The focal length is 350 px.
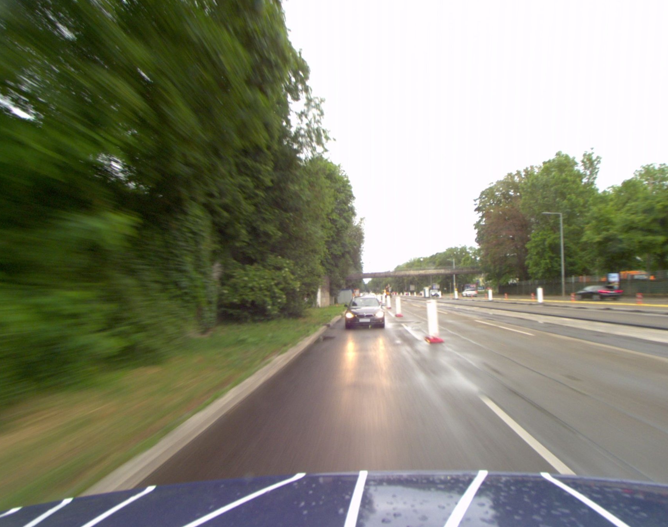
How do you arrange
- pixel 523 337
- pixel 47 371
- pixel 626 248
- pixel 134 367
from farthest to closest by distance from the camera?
pixel 626 248 → pixel 523 337 → pixel 134 367 → pixel 47 371

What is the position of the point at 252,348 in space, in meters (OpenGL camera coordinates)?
(-2.23, -2.39, -9.88)

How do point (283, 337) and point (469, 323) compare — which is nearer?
point (283, 337)

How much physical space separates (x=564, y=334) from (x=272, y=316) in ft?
36.6

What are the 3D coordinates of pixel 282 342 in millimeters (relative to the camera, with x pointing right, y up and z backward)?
(-1551, -2429, -10807)

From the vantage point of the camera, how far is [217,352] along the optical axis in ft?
30.4

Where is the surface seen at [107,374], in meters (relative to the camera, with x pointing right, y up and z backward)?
(-4.14, -2.07, -6.75)

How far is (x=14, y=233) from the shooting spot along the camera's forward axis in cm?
648

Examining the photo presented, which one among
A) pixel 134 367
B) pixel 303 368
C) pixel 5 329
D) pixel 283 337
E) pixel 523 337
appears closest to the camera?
pixel 5 329

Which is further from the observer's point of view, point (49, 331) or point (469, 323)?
point (469, 323)

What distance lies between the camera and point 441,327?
490 inches

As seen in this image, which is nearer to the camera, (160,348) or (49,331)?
(49,331)

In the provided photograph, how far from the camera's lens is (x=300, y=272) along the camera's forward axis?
812 inches

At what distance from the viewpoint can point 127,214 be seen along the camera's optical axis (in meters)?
10.3

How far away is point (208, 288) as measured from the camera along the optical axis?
12196 millimetres

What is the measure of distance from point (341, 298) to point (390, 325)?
1605 inches

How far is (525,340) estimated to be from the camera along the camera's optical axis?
865cm

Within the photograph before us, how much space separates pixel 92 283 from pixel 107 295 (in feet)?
1.24

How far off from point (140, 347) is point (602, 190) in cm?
5461

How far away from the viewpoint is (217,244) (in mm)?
15726

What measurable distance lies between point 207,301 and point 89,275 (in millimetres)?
3736

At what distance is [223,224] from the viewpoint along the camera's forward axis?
12.4 meters

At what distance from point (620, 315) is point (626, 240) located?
28483 mm
